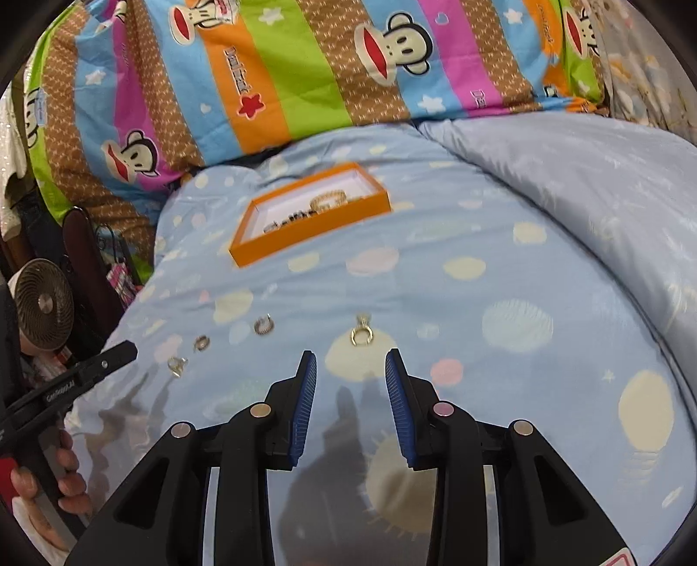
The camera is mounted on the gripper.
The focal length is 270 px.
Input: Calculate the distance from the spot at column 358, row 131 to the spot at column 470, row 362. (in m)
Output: 0.559m
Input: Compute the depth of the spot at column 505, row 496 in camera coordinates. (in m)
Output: 0.050m
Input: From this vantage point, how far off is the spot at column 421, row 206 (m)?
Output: 0.304m
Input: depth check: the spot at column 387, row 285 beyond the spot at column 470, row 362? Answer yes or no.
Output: yes
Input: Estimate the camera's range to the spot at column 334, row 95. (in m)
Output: 0.522m
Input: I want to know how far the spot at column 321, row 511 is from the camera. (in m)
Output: 0.103m
